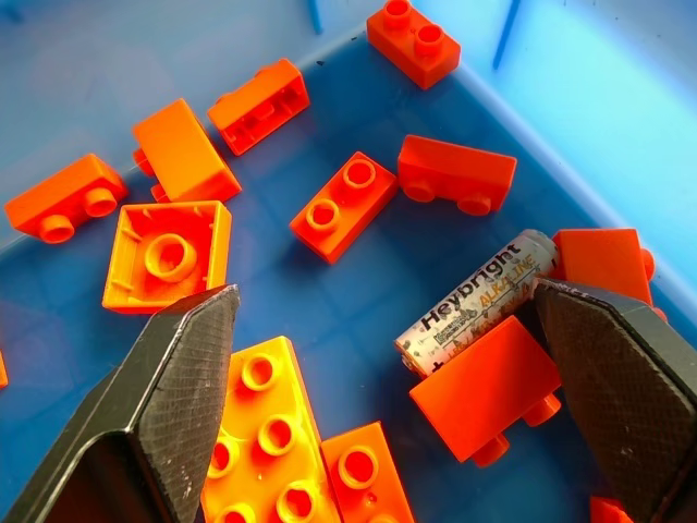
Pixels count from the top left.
Taking its longest dimension, the battery measures about 5.1 centimetres.
The breadth of the battery is about 1.4 centimetres.
The battery appears at a camera distance of 11.2 centimetres.
